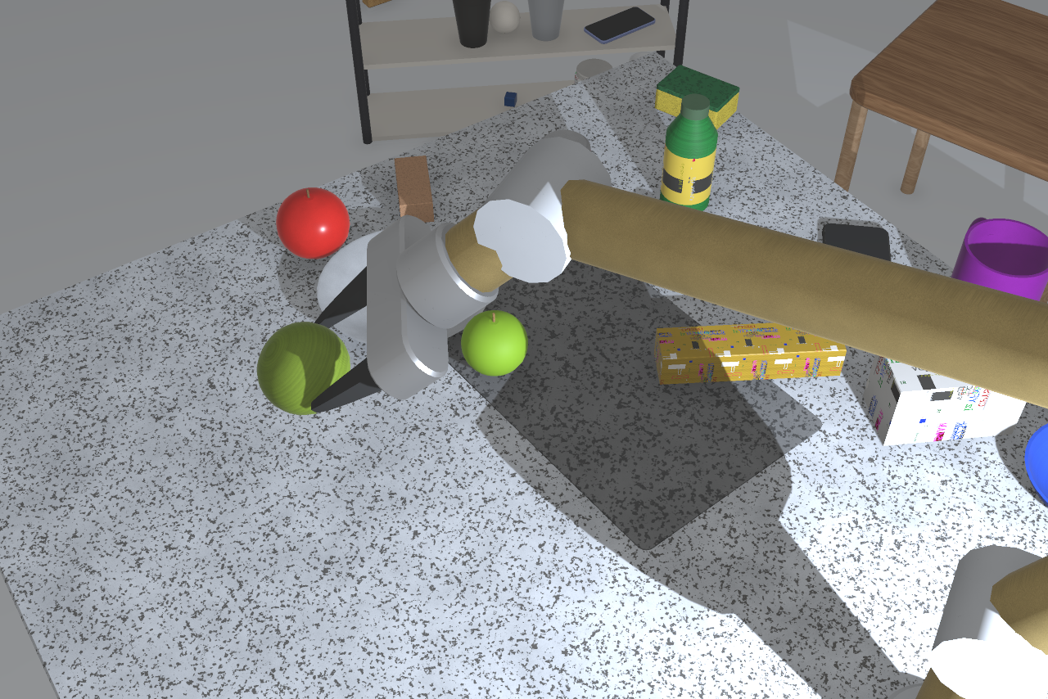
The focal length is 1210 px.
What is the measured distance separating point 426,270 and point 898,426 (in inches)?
19.67

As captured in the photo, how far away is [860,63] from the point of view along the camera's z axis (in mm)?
2860

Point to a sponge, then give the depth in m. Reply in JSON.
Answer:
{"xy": [697, 84], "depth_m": 1.471}

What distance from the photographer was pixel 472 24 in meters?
2.512

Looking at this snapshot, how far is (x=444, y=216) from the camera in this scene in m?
1.357

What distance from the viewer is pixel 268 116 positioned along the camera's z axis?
2.723 metres

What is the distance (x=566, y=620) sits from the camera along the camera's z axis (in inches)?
39.44

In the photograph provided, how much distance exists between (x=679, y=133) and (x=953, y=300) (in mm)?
665

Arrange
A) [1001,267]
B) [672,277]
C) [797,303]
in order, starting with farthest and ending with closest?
[1001,267], [672,277], [797,303]

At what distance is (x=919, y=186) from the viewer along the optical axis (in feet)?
8.343

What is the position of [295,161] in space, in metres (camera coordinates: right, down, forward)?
(-0.493, -0.405, 2.610)

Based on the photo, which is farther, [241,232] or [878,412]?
[241,232]

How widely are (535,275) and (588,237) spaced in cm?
5.9

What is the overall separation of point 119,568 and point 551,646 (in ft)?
1.235

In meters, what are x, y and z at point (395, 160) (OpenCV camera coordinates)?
(-0.147, -0.215, 1.382)

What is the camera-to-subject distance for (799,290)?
70.8cm

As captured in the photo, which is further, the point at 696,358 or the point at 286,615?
the point at 696,358

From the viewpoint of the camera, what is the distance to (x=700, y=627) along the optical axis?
0.997 meters
